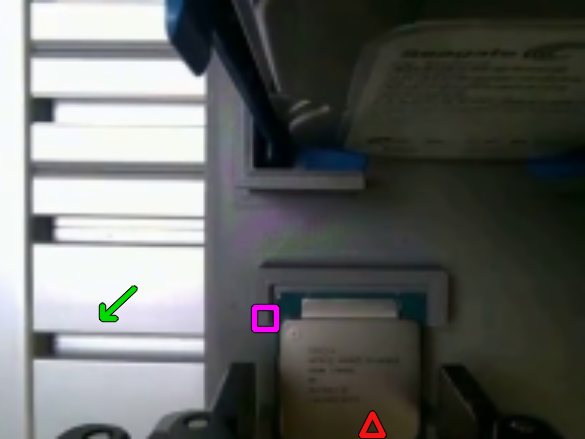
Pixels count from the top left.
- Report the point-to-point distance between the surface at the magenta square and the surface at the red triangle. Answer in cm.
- Roughly 4.4 cm.
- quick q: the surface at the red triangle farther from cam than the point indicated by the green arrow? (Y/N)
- N.
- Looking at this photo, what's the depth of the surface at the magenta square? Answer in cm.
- Roughly 16.2 cm.
